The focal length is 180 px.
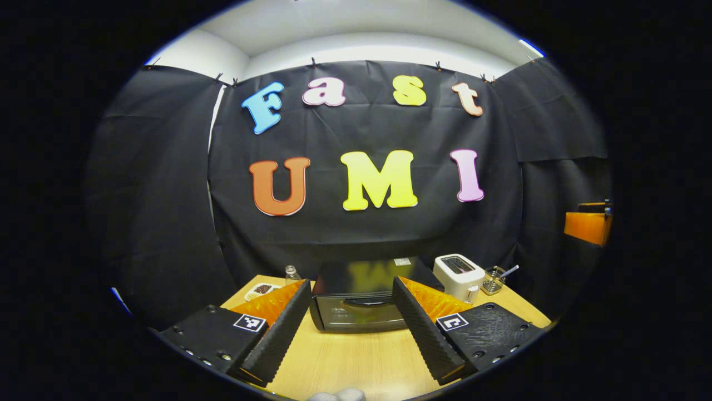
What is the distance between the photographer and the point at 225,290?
2.168 feet

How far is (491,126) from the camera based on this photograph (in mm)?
634

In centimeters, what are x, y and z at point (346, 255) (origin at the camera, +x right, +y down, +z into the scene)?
(-3.2, 25.2, 74.8)

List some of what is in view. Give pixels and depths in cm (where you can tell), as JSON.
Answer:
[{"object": "small bottle", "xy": [291, 273], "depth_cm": 45.1}, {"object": "wire basket", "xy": [493, 280]}, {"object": "white toaster", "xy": [456, 275], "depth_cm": 40.7}, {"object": "black electric oven", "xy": [356, 303], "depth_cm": 32.4}, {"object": "wooden table", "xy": [356, 362]}]

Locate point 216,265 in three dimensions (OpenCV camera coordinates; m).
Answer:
(-0.705, 0.350, 0.653)

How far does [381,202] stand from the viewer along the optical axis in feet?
2.561

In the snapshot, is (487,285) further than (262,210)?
No

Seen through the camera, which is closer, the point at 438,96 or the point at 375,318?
the point at 375,318

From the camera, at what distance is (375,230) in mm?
758

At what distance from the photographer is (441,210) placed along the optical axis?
74.2 centimetres

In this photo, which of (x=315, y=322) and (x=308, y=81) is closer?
(x=315, y=322)

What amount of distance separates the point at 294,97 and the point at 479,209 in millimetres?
1154

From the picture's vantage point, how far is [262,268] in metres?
0.763

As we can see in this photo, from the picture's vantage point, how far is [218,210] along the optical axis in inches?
27.49

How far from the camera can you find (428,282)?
13.95 inches

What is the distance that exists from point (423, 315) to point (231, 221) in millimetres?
899

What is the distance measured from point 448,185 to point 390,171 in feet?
0.955

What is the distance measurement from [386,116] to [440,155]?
343 mm
